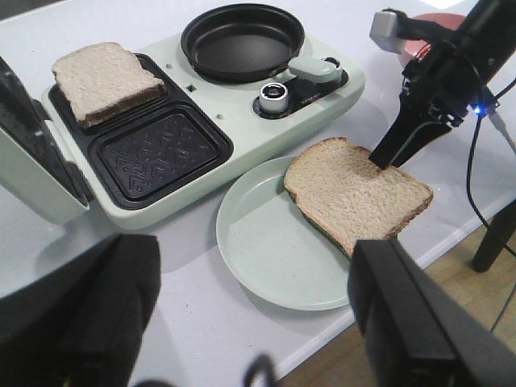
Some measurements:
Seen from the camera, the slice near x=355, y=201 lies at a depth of 417 mm.
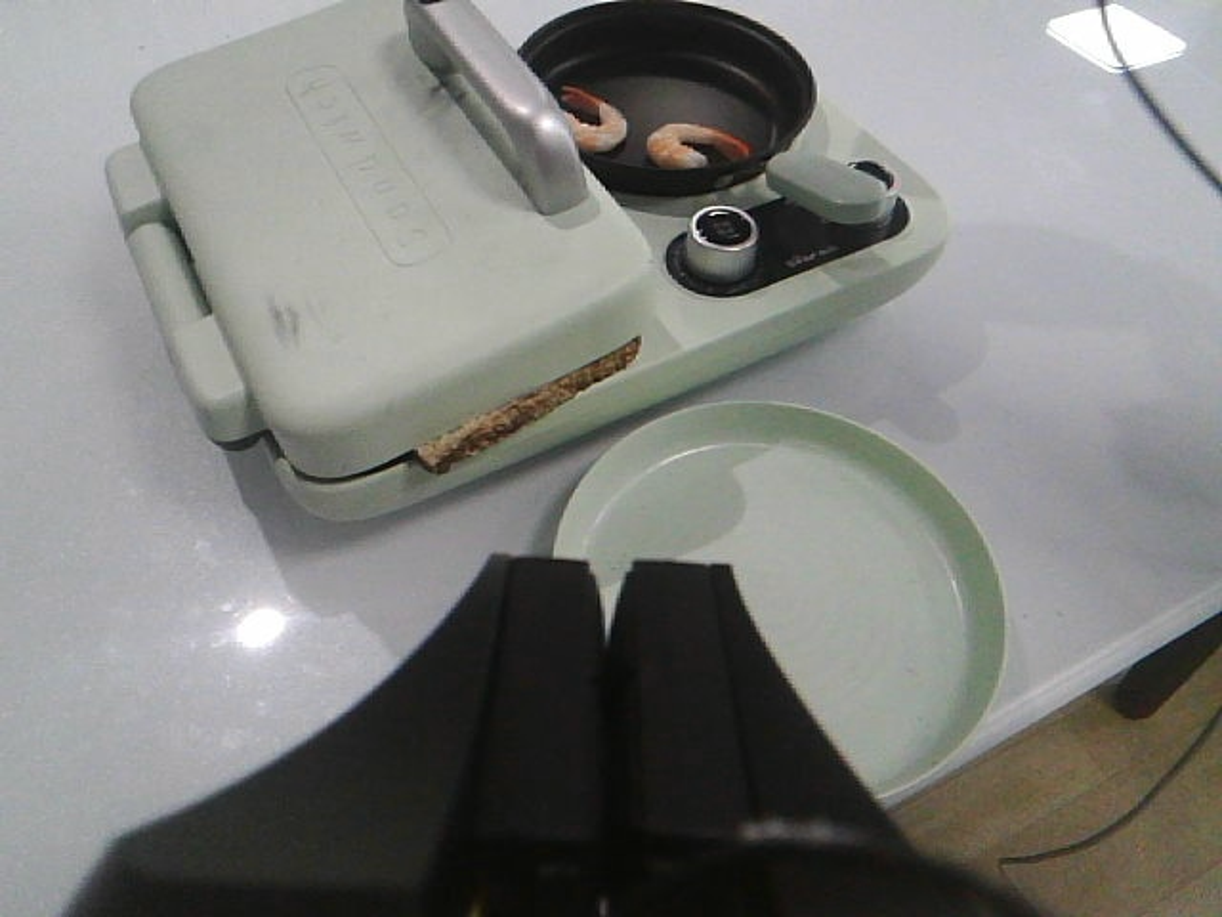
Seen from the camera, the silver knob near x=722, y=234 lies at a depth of 433 mm.
